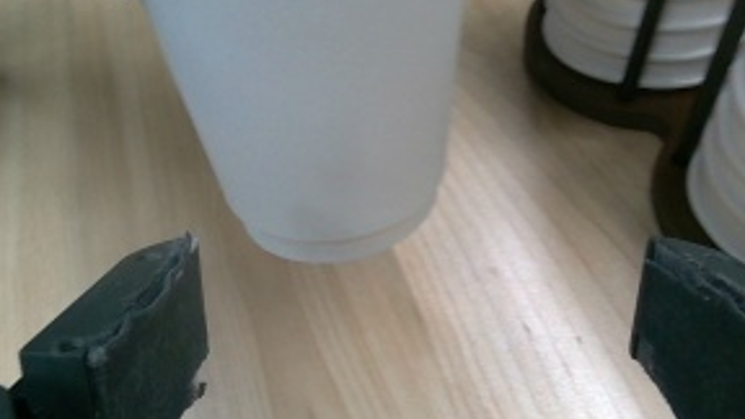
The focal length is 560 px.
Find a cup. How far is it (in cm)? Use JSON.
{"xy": [309, 14], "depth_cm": 9.7}
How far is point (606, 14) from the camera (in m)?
0.208
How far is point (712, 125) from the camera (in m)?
0.181
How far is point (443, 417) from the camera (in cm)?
18.3
